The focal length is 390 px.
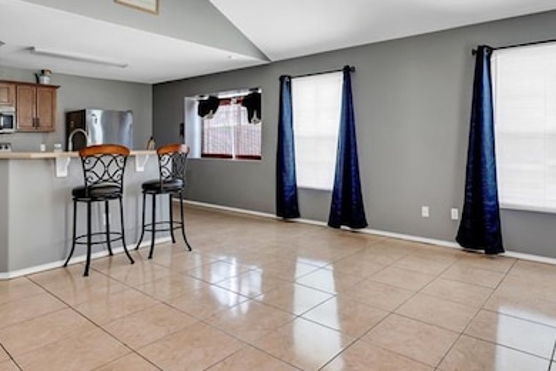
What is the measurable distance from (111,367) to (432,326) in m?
1.89

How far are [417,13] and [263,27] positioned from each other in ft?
6.19

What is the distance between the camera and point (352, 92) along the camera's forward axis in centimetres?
489

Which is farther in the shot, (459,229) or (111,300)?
(459,229)

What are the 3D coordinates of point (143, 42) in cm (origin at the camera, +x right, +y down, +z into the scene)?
(-156, -168, 441)

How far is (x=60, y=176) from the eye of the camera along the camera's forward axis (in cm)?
377

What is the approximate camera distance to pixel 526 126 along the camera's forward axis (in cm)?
367

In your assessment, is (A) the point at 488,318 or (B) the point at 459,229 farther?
(B) the point at 459,229

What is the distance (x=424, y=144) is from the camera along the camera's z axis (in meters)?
4.37

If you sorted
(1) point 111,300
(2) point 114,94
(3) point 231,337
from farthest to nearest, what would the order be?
(2) point 114,94 → (1) point 111,300 → (3) point 231,337

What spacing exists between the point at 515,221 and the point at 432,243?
2.93 ft

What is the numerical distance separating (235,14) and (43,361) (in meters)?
3.91

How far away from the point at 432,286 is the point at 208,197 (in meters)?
4.51

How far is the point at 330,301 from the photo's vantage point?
2.97 meters

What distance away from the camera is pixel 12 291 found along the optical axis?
10.6 ft

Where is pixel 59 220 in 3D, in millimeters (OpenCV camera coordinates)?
(-2060, 305, 3830)

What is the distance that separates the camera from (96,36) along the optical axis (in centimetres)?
419

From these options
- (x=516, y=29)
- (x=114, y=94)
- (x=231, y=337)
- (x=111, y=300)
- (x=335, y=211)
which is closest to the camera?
(x=231, y=337)

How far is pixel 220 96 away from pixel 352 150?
2.92m

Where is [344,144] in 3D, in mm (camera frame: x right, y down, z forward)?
(858, -539, 4930)

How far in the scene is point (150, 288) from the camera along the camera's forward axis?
326cm

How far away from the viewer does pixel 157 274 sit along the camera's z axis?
359 cm

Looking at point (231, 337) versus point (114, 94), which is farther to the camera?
point (114, 94)
